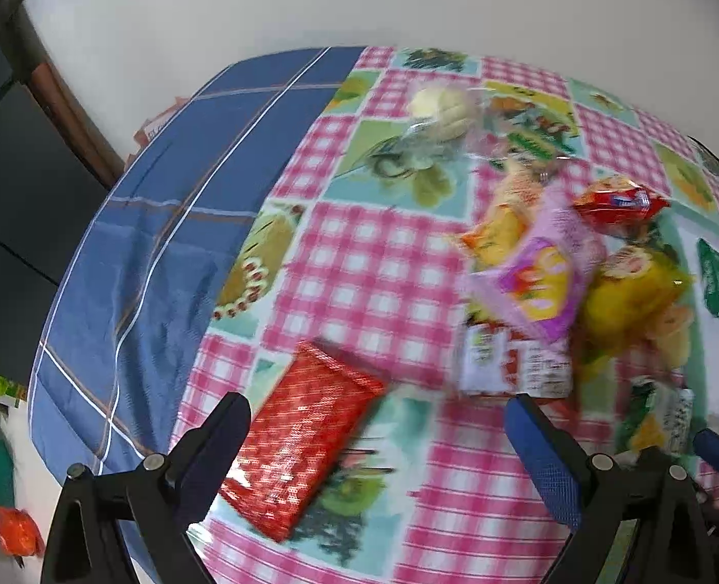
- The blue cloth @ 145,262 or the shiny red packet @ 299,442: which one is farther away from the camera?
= blue cloth
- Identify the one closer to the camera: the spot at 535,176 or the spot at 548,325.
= spot at 548,325
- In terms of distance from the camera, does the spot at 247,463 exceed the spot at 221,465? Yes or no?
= Yes
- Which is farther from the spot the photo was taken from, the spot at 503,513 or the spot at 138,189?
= spot at 138,189
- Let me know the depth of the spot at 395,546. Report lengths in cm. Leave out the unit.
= 13.4
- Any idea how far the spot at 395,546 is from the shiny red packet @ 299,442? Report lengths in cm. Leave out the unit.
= 8.4
